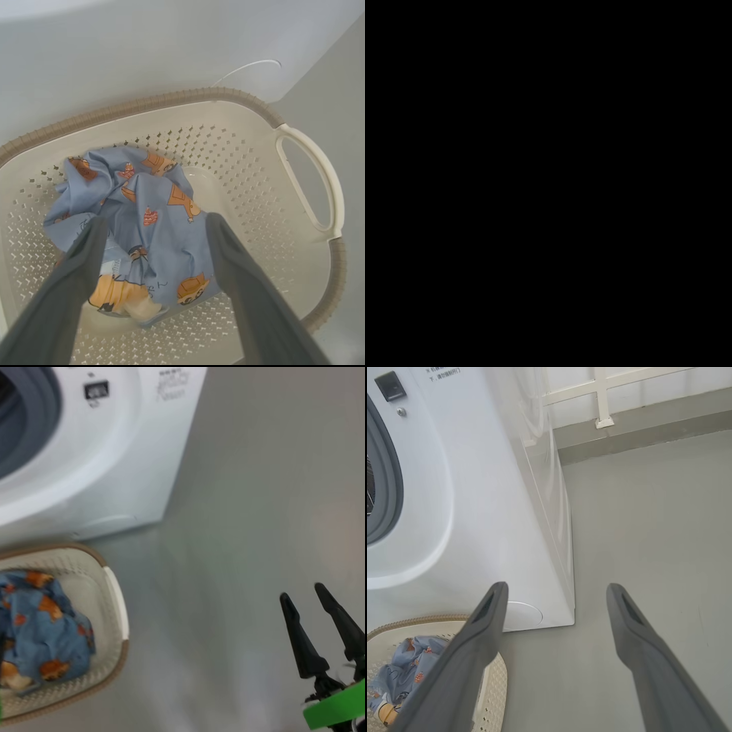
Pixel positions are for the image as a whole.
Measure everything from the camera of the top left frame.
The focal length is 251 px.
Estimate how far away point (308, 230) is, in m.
0.222
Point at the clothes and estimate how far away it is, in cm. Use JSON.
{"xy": [139, 202], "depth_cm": 22.7}
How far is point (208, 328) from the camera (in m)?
0.234
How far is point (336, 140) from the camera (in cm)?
39.0
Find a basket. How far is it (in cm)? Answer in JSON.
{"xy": [124, 108], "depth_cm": 22.1}
